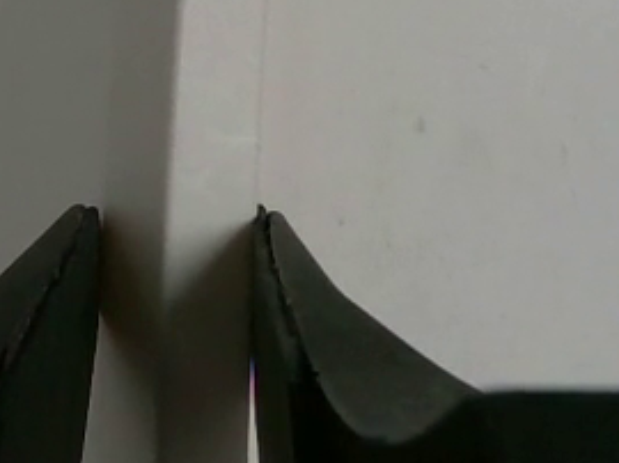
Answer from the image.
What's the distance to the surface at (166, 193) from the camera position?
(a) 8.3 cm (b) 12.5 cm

(b)

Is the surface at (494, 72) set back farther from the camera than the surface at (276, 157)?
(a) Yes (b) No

(a)

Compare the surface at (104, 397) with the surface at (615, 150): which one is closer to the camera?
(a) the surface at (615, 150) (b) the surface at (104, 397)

(b)

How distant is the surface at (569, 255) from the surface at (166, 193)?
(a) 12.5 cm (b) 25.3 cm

(a)

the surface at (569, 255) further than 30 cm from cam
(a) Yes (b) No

(b)

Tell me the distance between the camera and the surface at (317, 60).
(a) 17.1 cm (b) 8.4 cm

(a)

